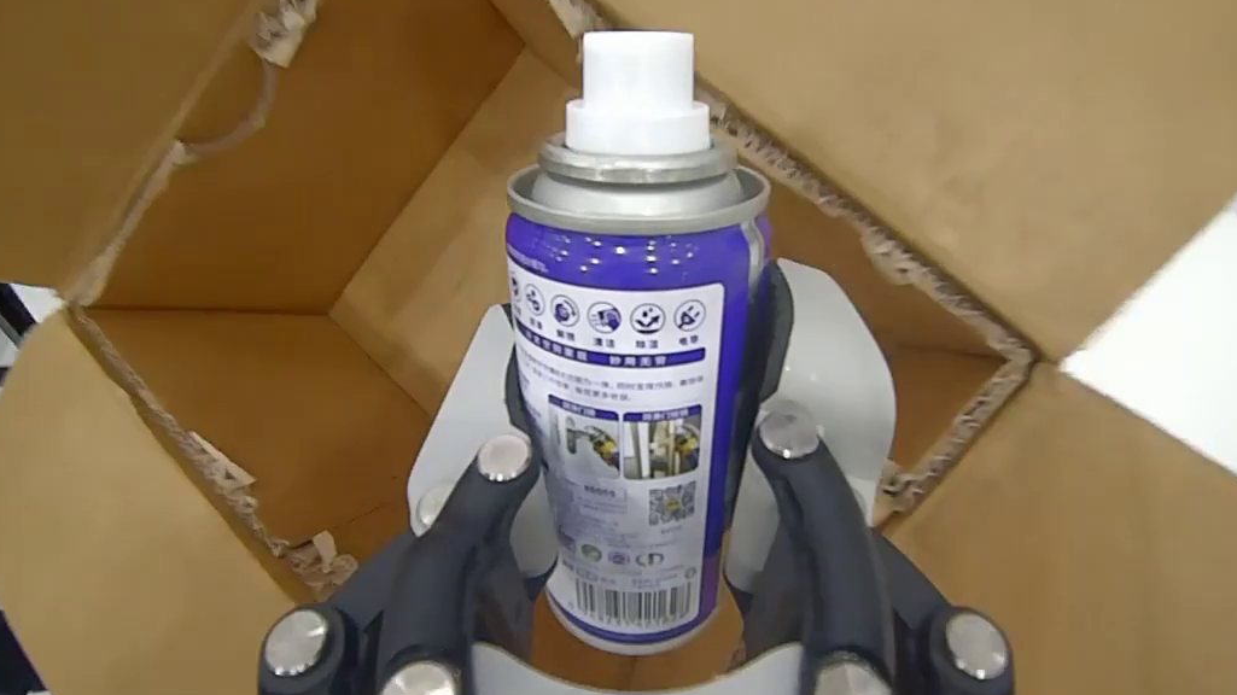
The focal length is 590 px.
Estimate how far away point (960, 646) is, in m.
0.064
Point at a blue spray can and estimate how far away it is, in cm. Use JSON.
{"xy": [620, 372], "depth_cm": 8.9}
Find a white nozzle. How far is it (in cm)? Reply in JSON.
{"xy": [635, 93], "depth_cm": 8.5}
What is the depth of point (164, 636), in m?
0.211
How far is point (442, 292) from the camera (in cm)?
36.6
